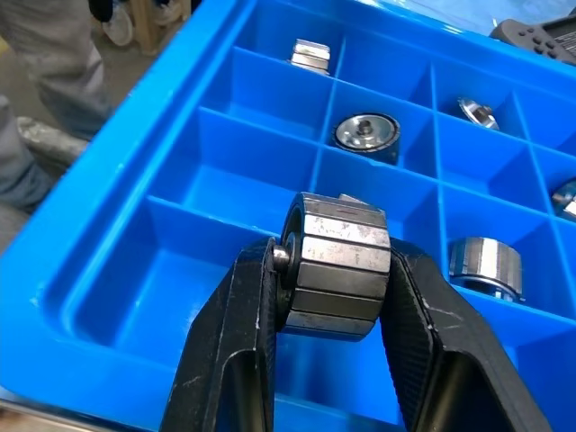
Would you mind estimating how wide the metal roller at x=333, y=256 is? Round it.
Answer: 3 centimeters
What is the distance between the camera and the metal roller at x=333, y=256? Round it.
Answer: 8 centimeters
